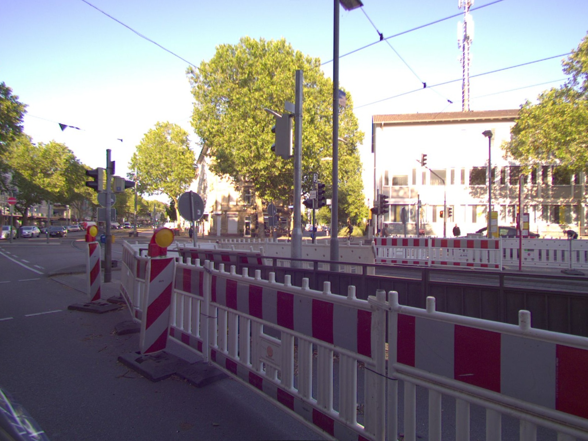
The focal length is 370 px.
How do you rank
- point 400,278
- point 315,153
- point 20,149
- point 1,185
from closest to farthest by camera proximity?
1. point 400,278
2. point 315,153
3. point 1,185
4. point 20,149

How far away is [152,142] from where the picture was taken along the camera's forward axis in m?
61.9

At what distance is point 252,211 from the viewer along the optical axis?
53.5 m

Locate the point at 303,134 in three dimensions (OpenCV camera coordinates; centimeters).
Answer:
(12, -118, 515)

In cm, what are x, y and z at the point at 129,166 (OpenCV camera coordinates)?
(-2880, -924, 6436)

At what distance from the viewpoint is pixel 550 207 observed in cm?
3528

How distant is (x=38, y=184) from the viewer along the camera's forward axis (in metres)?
61.8

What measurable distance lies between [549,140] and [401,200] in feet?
46.9

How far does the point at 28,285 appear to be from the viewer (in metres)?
9.29

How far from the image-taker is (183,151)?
207 ft

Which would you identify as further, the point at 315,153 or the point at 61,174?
the point at 61,174

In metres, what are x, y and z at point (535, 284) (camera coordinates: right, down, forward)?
(6.38, 1.64, 9.62)

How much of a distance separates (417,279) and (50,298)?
9.09 metres

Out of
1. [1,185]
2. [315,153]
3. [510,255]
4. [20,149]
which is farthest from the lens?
[20,149]

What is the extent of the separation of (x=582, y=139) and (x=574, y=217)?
37.7ft

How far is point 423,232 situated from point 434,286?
2724cm

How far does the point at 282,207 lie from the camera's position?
5695cm

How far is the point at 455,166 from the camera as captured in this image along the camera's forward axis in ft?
121

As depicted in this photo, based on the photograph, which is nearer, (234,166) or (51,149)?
(234,166)

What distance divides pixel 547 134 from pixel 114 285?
31.8 meters

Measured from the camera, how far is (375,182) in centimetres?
3830

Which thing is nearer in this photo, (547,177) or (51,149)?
(547,177)

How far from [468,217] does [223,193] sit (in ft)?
108
